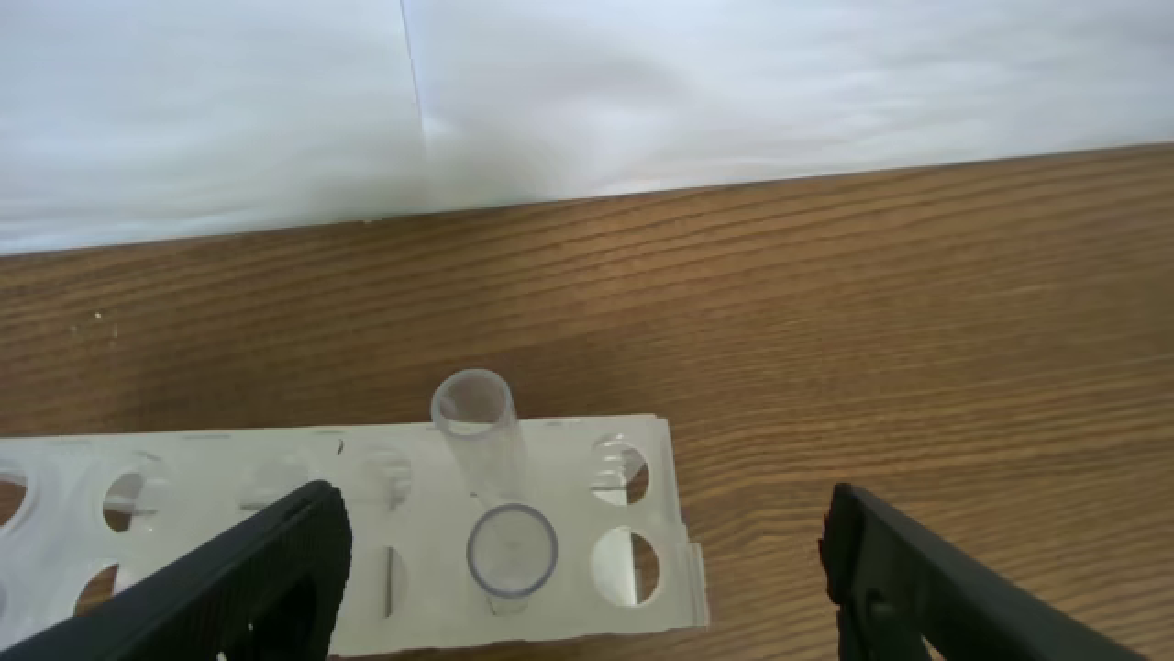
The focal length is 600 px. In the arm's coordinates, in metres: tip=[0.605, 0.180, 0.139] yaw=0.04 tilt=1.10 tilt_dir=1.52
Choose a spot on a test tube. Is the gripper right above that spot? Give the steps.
Test tube: at (499, 474)
Going straight down, the gripper lands at: (567, 563)
Offset right in the image ≈ -0.018 m
Offset up in the image ≈ 0.021 m
Image right, in the arm's axes = (cos(yaw), sin(yaw)) = (cos(0.04), sin(0.04)) = (0.999, 0.040)
Image up, in the arm's axes = (-sin(yaw), cos(yaw)) = (-0.040, 0.999)
Move = offset right × image right + offset up × image up = -0.018 × (0.999, 0.040) + 0.021 × (-0.040, 0.999) = (-0.019, 0.020) m
Target = tip + move = (0.605, 0.180) + (-0.019, 0.020) = (0.586, 0.200) m
Distance to move = √((-0.019)² + 0.020²) = 0.028 m
Lined up (within 0.02 m)? 0.028 ≥ 0.02, so no
